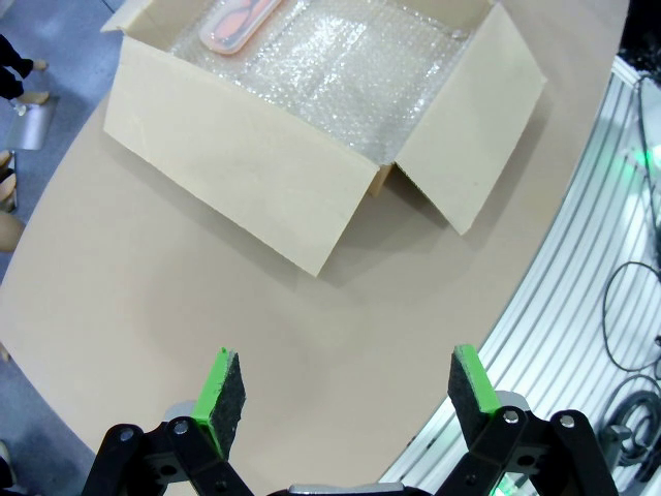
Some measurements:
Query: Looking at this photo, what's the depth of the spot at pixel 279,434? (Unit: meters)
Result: 0.390
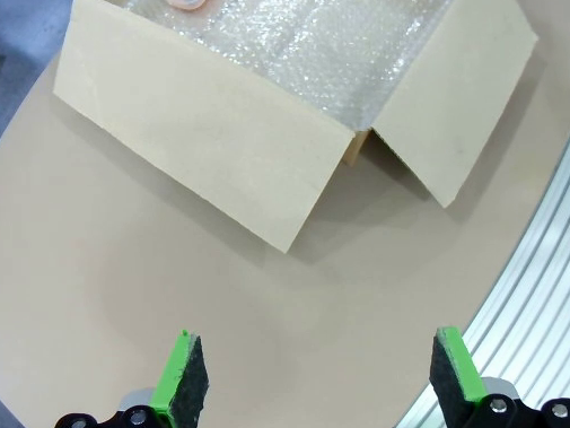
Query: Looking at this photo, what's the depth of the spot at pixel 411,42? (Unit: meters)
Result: 0.408
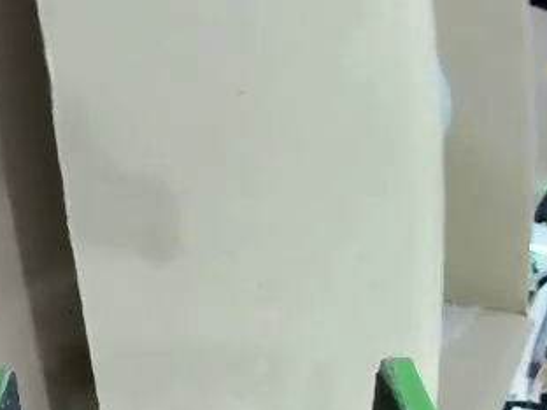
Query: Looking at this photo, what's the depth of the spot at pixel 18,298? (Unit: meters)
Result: 0.191
